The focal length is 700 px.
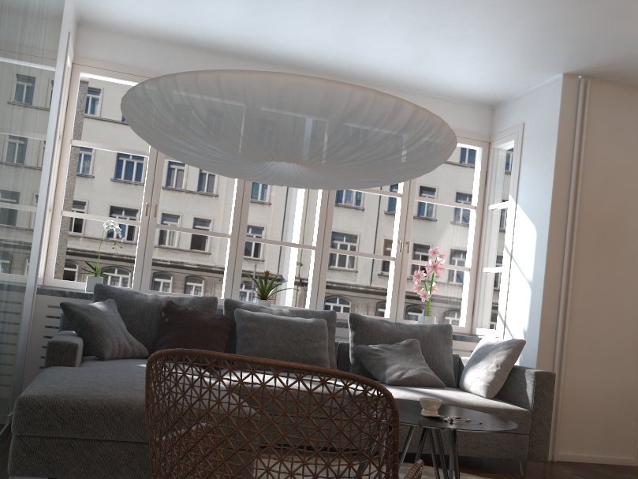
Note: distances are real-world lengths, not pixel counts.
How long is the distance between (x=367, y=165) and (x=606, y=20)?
2.35 meters

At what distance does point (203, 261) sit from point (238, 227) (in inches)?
2156

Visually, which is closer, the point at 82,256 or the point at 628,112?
the point at 628,112

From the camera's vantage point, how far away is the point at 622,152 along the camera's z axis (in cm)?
533

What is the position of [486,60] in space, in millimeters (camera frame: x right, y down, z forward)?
(1197, -1281, 5126)

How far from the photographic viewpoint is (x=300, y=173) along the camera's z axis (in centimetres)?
323

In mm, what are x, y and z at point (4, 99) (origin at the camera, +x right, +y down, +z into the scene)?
(-1203, -536, 2648)

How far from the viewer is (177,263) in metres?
59.5

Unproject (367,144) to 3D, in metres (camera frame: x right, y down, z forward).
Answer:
(0.18, -0.36, 2.67)

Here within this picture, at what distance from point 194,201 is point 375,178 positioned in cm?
5813

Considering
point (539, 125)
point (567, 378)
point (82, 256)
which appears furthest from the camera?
point (82, 256)

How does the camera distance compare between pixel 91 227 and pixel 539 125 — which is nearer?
pixel 539 125

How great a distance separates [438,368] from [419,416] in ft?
7.29

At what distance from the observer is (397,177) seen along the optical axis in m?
3.11

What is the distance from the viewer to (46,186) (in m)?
4.45

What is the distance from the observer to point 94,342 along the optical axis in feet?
13.0

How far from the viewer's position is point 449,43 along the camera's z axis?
4.90m

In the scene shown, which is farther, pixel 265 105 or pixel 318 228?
pixel 318 228

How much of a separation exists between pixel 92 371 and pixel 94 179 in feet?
198

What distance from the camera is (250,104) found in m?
2.47

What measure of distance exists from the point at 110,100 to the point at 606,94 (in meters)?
60.2

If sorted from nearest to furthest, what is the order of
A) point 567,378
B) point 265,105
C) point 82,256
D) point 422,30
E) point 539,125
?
point 265,105 → point 422,30 → point 567,378 → point 539,125 → point 82,256

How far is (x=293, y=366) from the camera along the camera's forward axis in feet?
5.20
